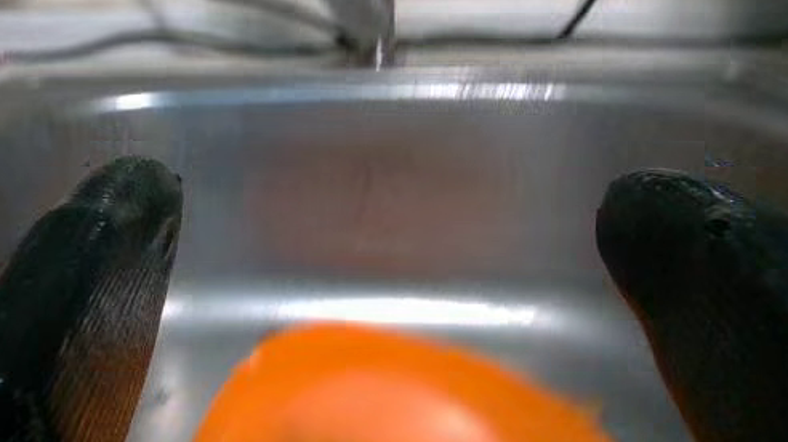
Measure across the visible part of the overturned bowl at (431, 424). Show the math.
True size ≈ 22.7 cm
Opposite edges: (201, 424), (598, 424)
Size in pixels = 598 − 201 = 397 px
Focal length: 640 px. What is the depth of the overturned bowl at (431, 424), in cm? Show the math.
Distance = focal length × true size / size in pixels = 640 × 22.7 / 397 = 36.6 cm
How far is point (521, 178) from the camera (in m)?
0.440
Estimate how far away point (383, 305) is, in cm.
46.3
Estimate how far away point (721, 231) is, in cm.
7.5
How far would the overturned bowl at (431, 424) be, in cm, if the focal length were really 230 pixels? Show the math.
Distance = focal length × true size / size in pixels = 230 × 22.7 / 397 = 13.2 cm
